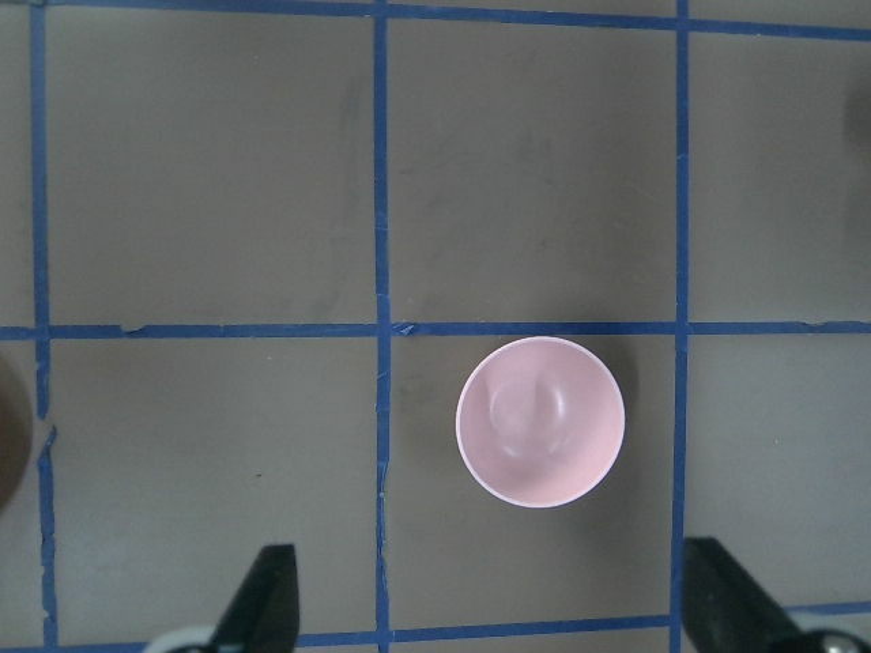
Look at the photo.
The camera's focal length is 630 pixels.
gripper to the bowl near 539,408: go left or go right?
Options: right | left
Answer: right
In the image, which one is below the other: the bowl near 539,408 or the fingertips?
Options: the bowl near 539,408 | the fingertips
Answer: the fingertips
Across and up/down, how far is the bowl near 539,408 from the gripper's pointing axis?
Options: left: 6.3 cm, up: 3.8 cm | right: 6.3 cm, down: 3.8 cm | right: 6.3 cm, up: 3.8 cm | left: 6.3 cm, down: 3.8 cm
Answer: right: 6.3 cm, down: 3.8 cm
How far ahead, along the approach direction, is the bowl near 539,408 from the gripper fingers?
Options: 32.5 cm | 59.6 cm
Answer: 32.5 cm
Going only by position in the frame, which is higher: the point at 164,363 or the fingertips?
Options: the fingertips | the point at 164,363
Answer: the point at 164,363
